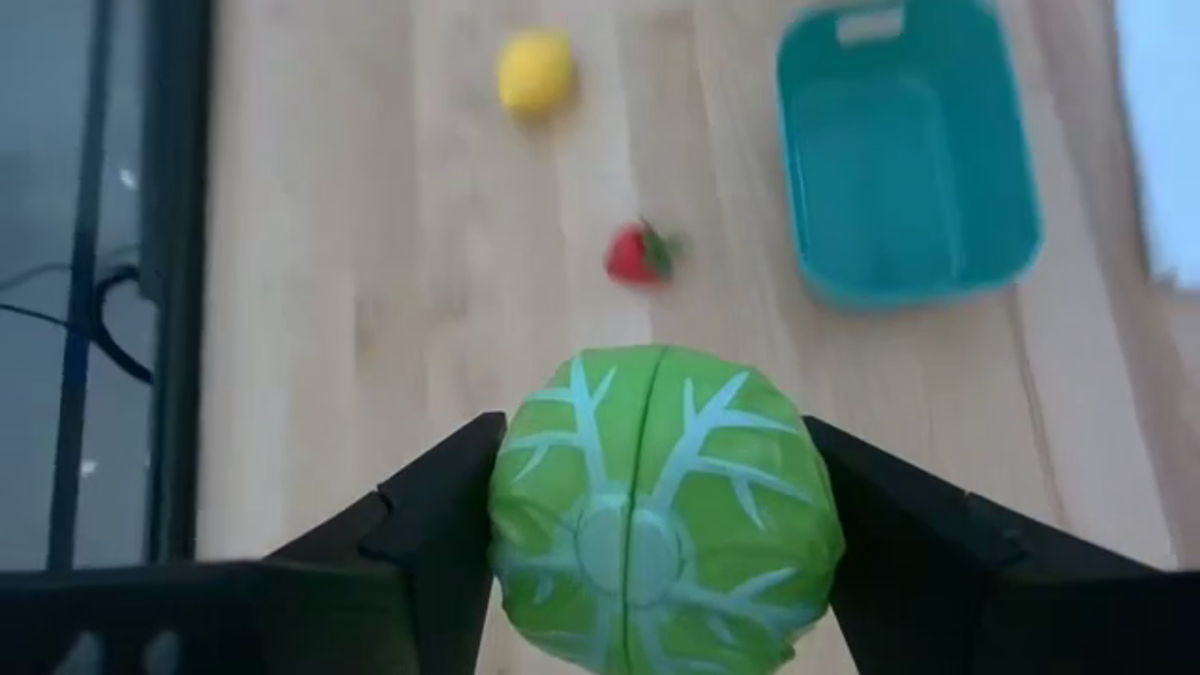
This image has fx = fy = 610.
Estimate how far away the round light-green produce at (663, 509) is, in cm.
8.1
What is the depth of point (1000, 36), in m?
0.286
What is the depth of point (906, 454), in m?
0.311
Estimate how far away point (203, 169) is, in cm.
41.9
